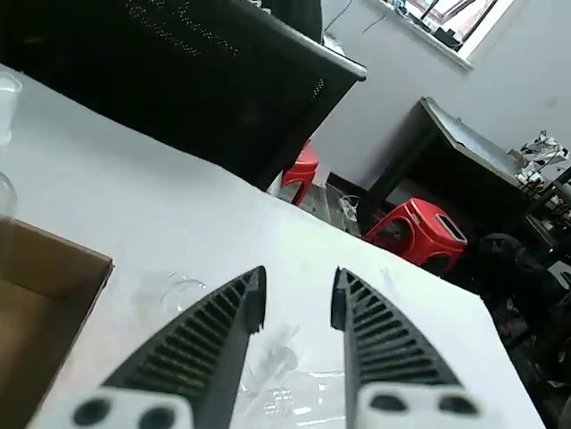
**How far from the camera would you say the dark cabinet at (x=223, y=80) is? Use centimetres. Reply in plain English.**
I'd say 52.0 centimeters.

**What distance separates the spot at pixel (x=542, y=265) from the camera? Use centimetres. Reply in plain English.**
159.5 centimeters or so.

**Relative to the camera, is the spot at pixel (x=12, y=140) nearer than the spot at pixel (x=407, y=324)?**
No

